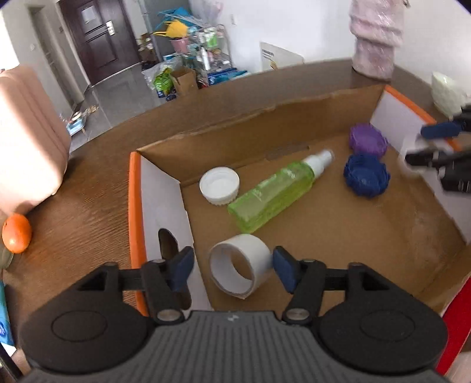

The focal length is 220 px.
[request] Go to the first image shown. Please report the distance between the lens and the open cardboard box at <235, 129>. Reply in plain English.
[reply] Roughly 21.1 centimetres from the viewpoint.
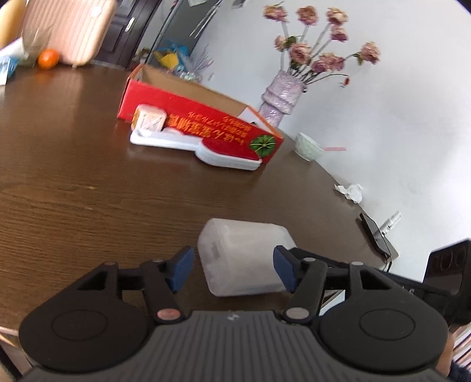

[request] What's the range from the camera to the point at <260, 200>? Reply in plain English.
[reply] It's roughly 33.0 centimetres from the lens.
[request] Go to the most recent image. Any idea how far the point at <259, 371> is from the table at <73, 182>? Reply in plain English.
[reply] Around 21.5 centimetres, point to point.
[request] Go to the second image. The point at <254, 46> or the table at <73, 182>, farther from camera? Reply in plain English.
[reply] That's the point at <254, 46>.
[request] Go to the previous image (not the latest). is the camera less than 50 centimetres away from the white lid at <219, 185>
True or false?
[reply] true
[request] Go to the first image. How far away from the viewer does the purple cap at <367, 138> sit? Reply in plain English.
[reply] I'd estimate 22.5 centimetres.
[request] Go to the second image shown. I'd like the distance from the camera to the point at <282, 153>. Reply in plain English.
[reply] 64.2 centimetres from the camera.
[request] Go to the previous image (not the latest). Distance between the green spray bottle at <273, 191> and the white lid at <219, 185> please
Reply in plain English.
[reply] Approximately 5.8 centimetres.
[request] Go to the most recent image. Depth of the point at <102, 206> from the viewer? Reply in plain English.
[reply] The depth is 17.1 centimetres.
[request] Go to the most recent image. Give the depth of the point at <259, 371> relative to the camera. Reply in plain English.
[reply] The camera is 3.7 centimetres from the point at <259, 371>.
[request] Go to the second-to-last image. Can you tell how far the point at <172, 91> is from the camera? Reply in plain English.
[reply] Around 203.4 centimetres.
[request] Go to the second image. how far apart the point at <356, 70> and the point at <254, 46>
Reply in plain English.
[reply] Around 98.7 centimetres, point to point.
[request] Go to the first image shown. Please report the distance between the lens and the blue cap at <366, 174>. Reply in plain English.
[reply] Somewhere near 19.8 centimetres.
